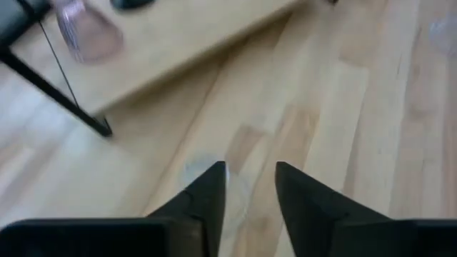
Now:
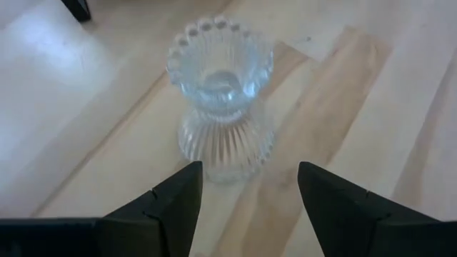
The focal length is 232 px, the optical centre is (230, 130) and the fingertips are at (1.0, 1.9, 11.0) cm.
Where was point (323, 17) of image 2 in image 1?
[270, 100]
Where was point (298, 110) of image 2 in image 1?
[263, 172]
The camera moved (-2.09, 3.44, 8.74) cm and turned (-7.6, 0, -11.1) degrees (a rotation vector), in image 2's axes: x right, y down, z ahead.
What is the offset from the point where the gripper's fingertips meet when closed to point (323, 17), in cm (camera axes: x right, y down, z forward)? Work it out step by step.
Match in image 1: (270, 100)
Lens distortion: small
Corrected for the turn = (270, 100) rotated by (7.6, 0, 11.1) degrees = (279, 77)
Shift in y = 77 − 17 = 60 px
Pixels from centre = 77 − 130 = -53 px
Depth = (focal length × move down − pixels from centre × move ahead) / shift = (232 × 3.44 − (-53) × 8.74) / 60 = (798.08 − (-463.22)) / 60 = 1261.3 / 60 = 21.0 cm
Right of the camera ≈ 8.5 cm
Down from the camera ≈ -10.4 cm
Offset = (right, down, depth) − fingertips = (8.5, -10.4, 21.0) − (1.0, 1.9, 11.0) = (7.5, -12.3, 10.0) cm
Would closing now pinch that exact spot? no
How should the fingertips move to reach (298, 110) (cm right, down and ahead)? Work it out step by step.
Match in image 1: (263, 172)
Lens distortion: small
Corrected for the turn = (263, 172) rotated by (7.6, 0, 11.1) degrees = (257, 146)
Shift in x = 257 − 298 = -41 px
Pixels from centre = 257 − 230 = 27 px
Depth = (focal length × move right − pixels from centre × move ahead) / shift = (232 × (-2.09) − 27 × 8.74) / (-41) = (-484.88 − 235.98) / (-41) = -720.86 / (-41) = 17.6 cm
Right of the camera = (x − centre x) × depth / focal length = (298 − 230) × 17.6 / 232 = 5.2 cm
Down from the camera = (y − centre y) × depth / focal length = (110 − 130) × 17.6 / 232 = -1.5 cm
Offset = (right, down, depth) − fingertips = (5.2, -1.5, 17.6) − (1.0, 1.9, 11.0) = (4.2, -3.4, 6.6) cm
Would closing now pinch that exact spot? no
